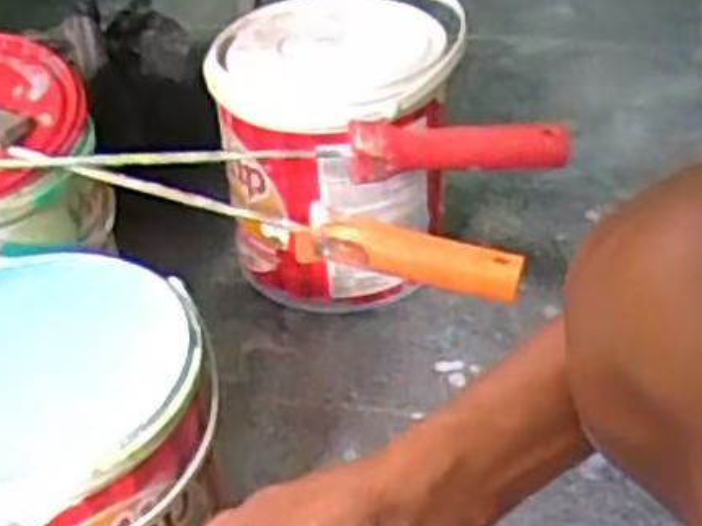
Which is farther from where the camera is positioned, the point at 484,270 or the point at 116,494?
the point at 484,270

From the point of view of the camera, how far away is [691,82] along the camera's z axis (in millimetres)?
1100

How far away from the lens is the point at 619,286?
0.28 m

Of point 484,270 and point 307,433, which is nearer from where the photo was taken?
point 484,270

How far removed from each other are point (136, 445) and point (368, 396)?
0.991 feet

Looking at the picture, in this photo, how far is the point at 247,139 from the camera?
784 millimetres

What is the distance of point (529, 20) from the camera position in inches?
49.47

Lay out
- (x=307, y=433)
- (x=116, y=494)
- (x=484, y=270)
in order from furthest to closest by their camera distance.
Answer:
1. (x=307, y=433)
2. (x=484, y=270)
3. (x=116, y=494)

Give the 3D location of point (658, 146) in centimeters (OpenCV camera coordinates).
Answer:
(30.6, -11.6, 105.7)

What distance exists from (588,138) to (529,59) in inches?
6.50

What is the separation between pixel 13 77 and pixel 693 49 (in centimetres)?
75.4

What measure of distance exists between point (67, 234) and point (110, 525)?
249mm

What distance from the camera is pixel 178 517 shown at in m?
0.55

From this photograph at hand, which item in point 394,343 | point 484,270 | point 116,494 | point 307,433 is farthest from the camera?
point 394,343

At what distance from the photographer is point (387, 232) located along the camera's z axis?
62.6cm

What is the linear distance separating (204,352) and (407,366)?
28.1 cm

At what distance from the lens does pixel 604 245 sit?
0.29 meters

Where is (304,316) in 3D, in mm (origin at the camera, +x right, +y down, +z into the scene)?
(-38, 43, 854)

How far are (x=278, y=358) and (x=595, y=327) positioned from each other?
1.760 feet

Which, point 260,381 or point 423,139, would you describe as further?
point 260,381

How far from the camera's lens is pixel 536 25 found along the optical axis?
49.10 inches

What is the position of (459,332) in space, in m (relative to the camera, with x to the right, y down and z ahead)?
(0.085, 0.055, 0.829)

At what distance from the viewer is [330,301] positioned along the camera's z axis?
2.769 feet
